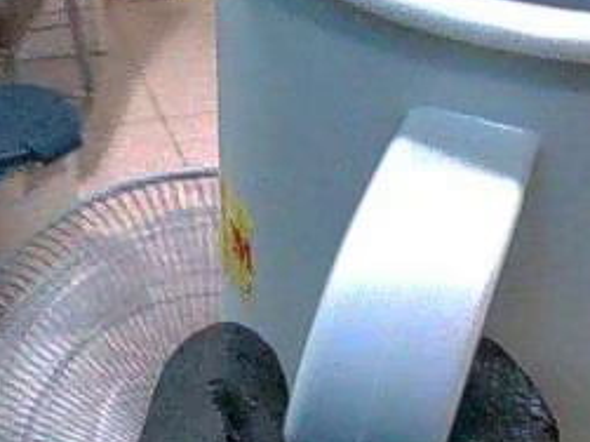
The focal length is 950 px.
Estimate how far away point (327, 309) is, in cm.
6.8
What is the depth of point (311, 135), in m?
0.092
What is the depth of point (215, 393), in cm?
7.8
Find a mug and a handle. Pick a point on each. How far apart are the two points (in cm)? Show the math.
Mug: pixel (475, 15), depth ≈ 6.8 cm
Handle: pixel (381, 377), depth ≈ 6.7 cm
Difference in the image plane ≈ 2.7 cm
Depth difference = 6.8 − 6.7 = 0.1 cm
Total distance = √(difference in the image plane² + depth difference²) = √(2.7² + 0.1²) = 2.7 cm
